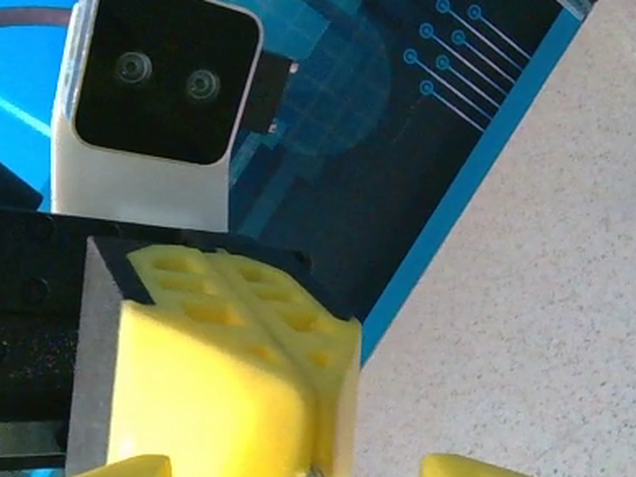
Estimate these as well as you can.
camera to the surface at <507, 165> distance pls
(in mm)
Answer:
roughly 715 mm
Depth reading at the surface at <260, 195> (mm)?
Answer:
roughly 759 mm
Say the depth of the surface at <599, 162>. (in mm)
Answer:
roughly 584 mm
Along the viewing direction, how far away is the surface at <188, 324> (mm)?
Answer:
roughly 109 mm
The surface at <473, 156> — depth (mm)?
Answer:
roughly 815 mm
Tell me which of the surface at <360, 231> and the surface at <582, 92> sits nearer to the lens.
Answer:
the surface at <582, 92>
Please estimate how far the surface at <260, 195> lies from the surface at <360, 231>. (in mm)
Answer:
roughly 134 mm
